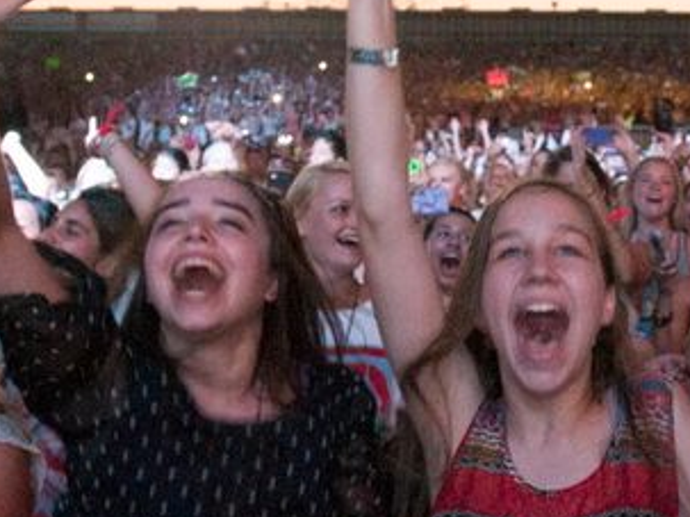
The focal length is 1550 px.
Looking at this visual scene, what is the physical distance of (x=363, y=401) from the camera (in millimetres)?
2706

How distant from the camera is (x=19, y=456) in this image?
255cm

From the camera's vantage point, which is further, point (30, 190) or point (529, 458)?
point (30, 190)

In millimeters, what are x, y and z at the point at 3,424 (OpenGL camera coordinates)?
(-536, -262, -2558)

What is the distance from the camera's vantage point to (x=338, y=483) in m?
2.57

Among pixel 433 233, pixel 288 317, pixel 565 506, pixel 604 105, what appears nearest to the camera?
pixel 565 506

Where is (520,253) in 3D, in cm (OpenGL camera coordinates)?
(28, 1, -251)

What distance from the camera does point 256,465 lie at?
2555 mm

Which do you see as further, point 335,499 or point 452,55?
point 452,55

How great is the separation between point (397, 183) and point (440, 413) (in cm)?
41

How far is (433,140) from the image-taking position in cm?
1588

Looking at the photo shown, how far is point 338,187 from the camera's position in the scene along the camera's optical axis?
4.73 meters

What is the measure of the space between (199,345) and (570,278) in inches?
26.5

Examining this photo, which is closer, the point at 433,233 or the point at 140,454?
the point at 140,454

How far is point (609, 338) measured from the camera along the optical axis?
2.59 meters

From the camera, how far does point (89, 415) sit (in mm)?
2678

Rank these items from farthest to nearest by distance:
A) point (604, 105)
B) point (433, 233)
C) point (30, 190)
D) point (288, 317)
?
point (604, 105)
point (30, 190)
point (433, 233)
point (288, 317)

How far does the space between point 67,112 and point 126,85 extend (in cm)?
290

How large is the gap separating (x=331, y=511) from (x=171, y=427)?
0.97ft

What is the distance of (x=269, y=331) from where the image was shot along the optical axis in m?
2.80

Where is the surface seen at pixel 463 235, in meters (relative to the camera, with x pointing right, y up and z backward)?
(0.41, 0.08, -5.39)

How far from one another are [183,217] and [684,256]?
4213mm

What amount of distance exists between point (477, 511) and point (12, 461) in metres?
0.74
